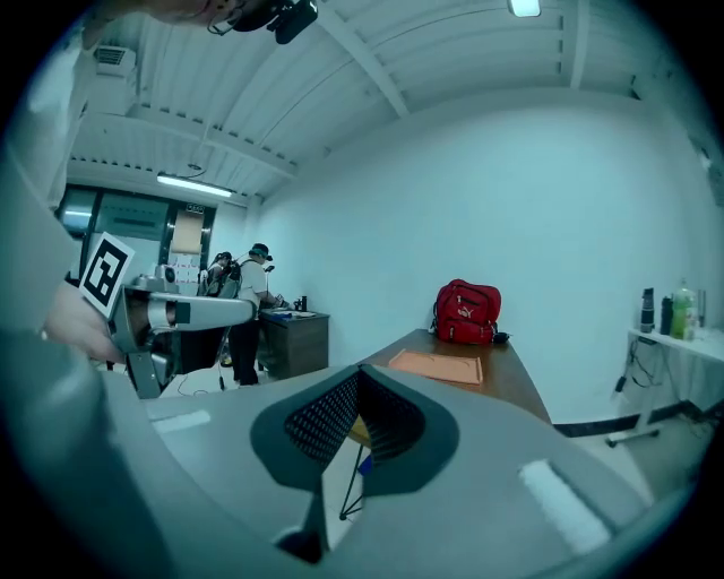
> From the camera, how far is the spot at x=438, y=365? (Unit: m)
0.43 metres.
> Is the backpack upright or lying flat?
Standing upright
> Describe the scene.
A wide-angle view shows a room with pale walls and a ribbed ceiling, with a gripper in the foreground. A red backpack and a flat orange item rest on a brown table, and bottles stand on a white table to the right. On the left, people wearing head-mounted gear stand near a dark desk.
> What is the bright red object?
It is a red backpack with a white logo on the front.
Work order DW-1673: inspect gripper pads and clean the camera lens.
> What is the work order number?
DW-1673
